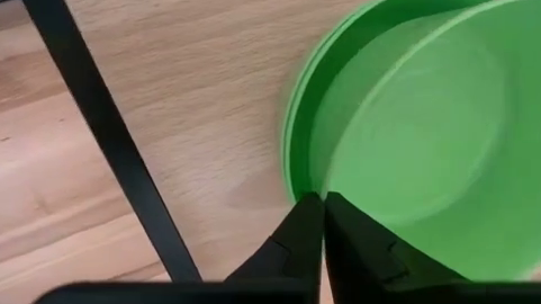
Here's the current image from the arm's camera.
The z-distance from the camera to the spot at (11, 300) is 320 millimeters.
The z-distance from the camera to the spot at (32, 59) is 270 millimeters.
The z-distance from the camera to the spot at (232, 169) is 178 millimeters.
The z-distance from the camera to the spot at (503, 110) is 157 millimeters.
